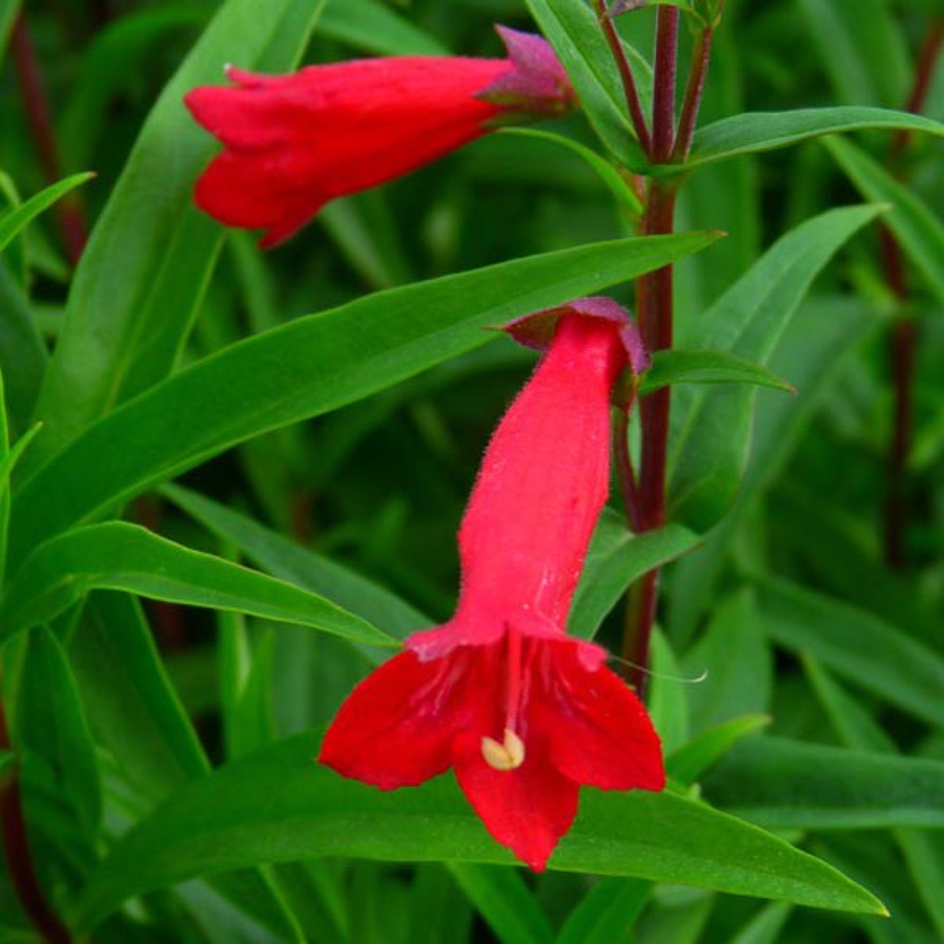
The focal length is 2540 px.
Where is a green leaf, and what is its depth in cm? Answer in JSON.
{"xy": [431, 833], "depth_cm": 18.2}
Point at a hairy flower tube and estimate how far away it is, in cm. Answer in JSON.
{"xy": [518, 620], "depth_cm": 16.5}
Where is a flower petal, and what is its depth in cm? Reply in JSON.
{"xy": [400, 722], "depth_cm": 17.0}
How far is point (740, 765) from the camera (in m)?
0.213
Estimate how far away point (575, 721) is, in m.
0.172
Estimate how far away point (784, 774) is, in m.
0.211
